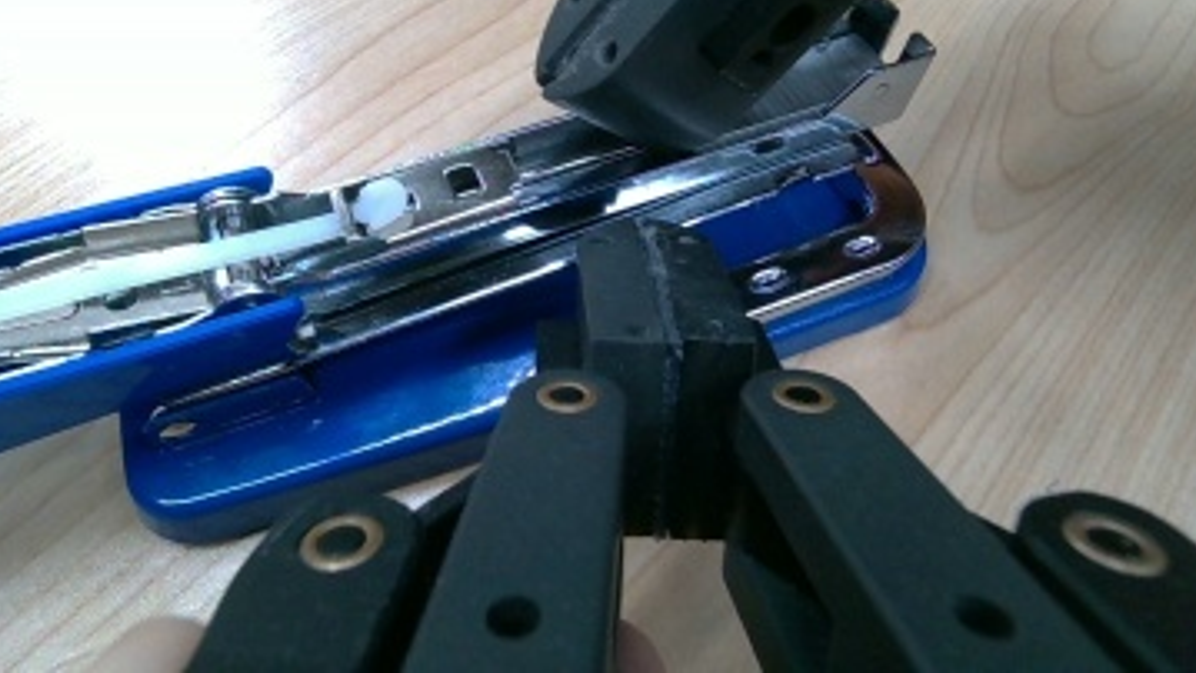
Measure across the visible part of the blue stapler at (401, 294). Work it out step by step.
Actual span ≈ 4.3 cm
Endpoints: (372, 178), (446, 465)
Span in the image = √((446 - 372)² + (465 - 178)²) = 296 px
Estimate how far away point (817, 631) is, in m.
0.049
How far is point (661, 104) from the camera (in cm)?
9.0
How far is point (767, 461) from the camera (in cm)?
4.8
